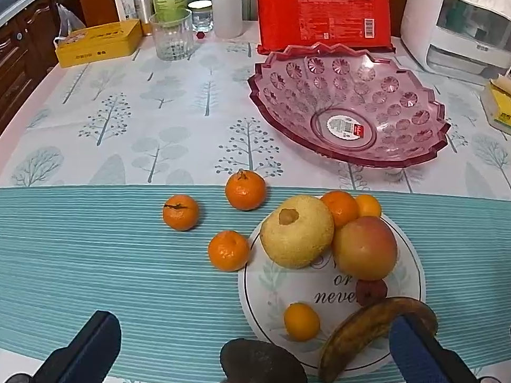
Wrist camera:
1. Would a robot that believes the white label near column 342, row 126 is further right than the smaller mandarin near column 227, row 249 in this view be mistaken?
No
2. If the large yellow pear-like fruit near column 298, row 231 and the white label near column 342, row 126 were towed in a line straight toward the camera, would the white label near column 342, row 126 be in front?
No
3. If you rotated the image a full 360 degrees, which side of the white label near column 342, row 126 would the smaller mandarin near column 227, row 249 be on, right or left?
Left
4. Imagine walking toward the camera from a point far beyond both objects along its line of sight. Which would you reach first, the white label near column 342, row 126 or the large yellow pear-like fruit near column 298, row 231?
The white label
